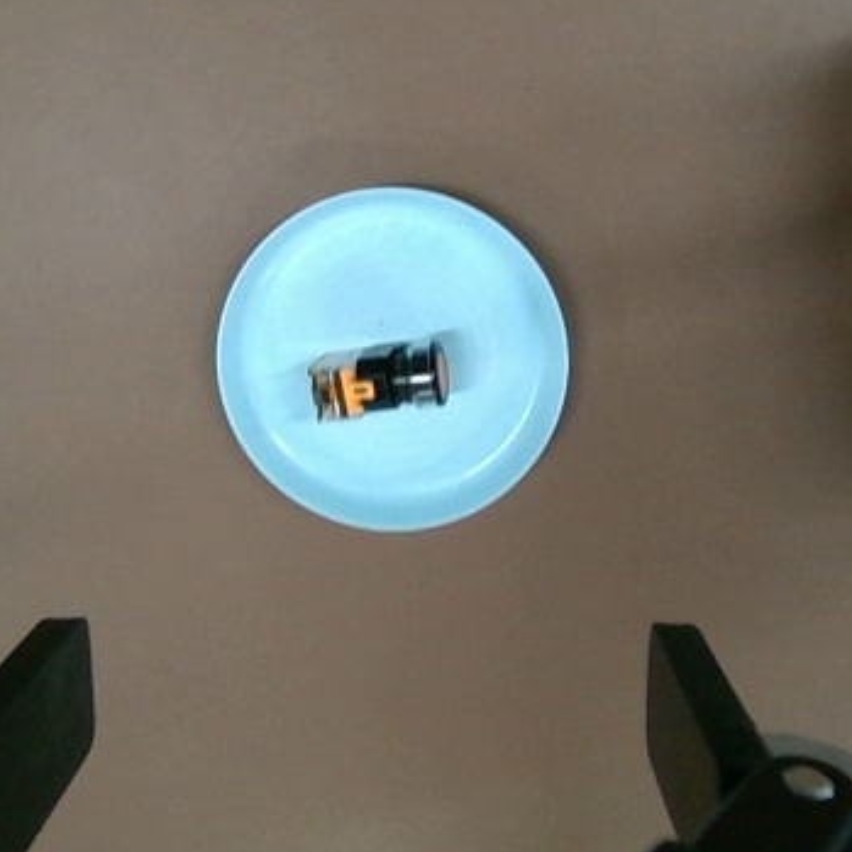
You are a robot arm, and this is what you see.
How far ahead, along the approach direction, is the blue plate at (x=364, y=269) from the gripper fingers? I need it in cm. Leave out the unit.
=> 34.3
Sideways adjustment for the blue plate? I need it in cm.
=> left 2.5
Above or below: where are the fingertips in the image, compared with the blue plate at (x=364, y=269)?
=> below
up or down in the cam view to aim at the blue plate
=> up
